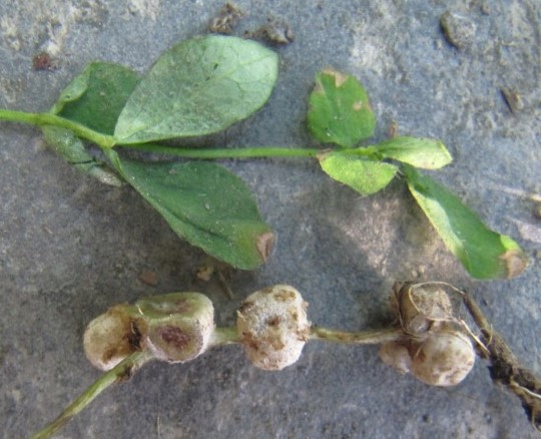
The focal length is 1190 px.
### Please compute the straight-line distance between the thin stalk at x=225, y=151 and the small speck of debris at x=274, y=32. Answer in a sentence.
It's about 18 mm.

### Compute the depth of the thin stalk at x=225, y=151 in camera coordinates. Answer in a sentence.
The depth is 155 mm.

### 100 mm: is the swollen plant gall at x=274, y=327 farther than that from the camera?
yes

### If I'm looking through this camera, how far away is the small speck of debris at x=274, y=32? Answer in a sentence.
It's about 159 mm away.

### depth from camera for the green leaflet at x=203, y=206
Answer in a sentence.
That's 151 mm.

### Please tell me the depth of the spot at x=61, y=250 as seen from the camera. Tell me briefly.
About 153 mm from the camera.

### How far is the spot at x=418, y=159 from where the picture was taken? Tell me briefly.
152 mm, roughly.

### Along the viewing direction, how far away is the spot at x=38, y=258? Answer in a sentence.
It's roughly 153 mm from the lens.

